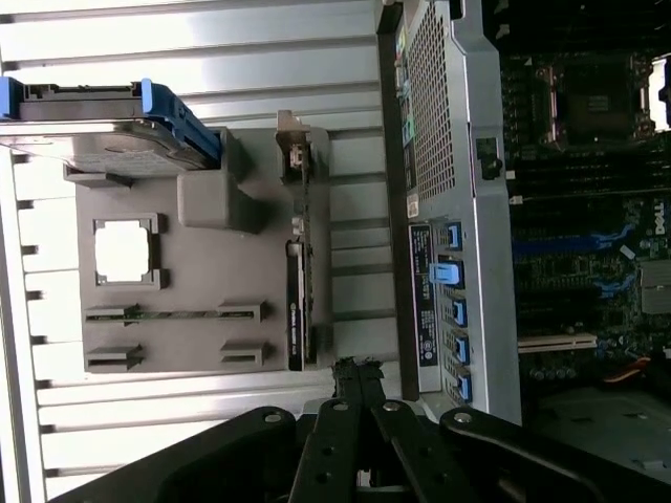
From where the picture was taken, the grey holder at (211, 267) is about fourteen inches away.
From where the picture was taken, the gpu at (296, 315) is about eleven inches away.
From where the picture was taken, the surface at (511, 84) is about thirteen inches away.
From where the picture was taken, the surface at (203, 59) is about fourteen inches away.
